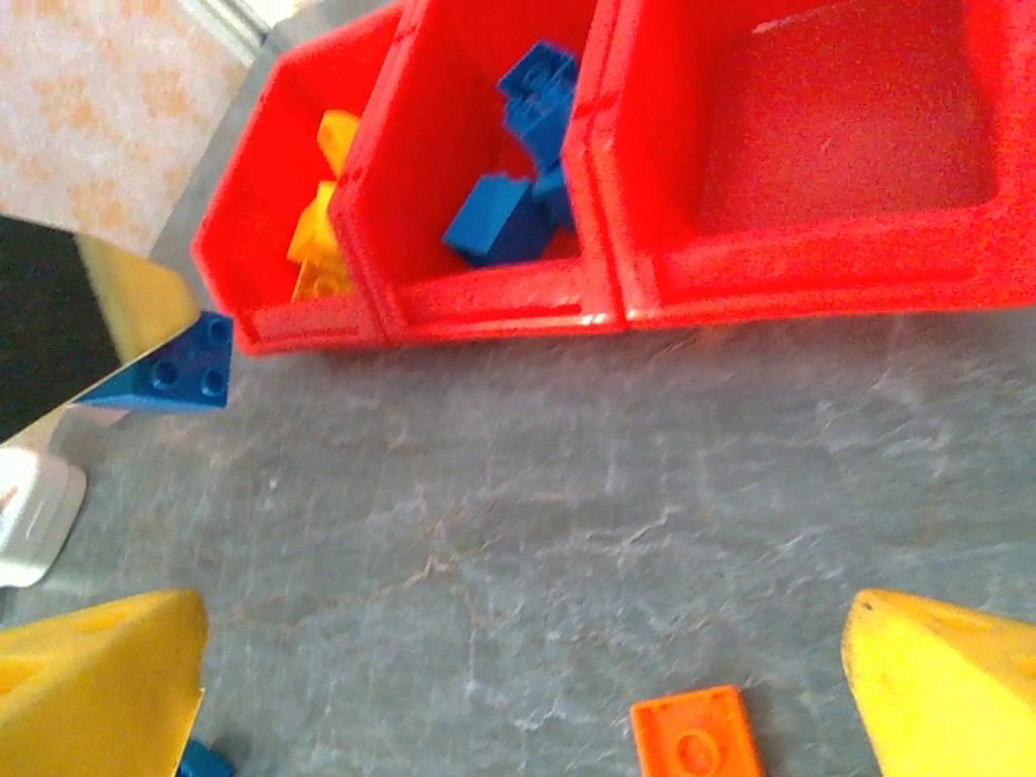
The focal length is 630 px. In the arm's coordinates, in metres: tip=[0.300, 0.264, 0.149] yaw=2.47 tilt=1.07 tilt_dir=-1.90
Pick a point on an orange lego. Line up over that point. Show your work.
Orange lego: at (692, 735)
Spot straight below the gripper: (756, 681)
Error right in the picture ≈ -0.019 m
Error up in the picture ≈ -0.015 m
Picture right, in the arm's axes = (cos(yaw), sin(yaw)) = (cos(2.47), sin(2.47)) = (-0.783, 0.622)
Picture up, in the arm's axes = (-sin(yaw), cos(yaw)) = (-0.622, -0.783)
Move = error right × picture right + error up × picture up = -0.019 × (-0.783, 0.622) + (-0.015) × (-0.622, -0.783) = (0.024, 0.000) m
New position = tip + move = (0.300, 0.264) + (0.024, 0.000) = (0.324, 0.264) m
Distance to move = √(0.024² + 0.000²) = 0.024 m
Lined up to begin with (within 0.02 m)? 0.024 ≥ 0.02, so no
